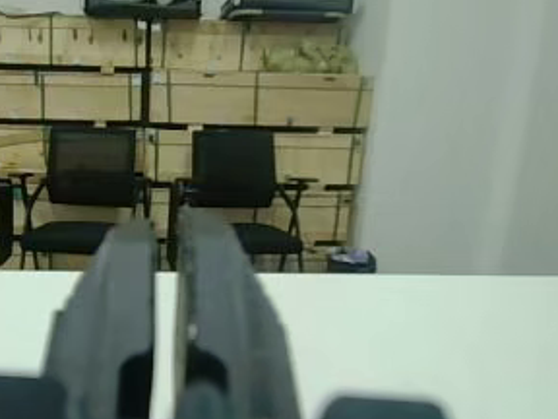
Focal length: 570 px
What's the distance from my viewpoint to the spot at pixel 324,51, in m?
3.590 m
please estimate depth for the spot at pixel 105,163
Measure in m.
2.674 m
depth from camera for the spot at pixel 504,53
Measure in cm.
329.5 cm
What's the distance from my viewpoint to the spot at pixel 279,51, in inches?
137.3 in
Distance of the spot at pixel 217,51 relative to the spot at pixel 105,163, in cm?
104.8 cm
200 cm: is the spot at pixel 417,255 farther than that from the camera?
yes
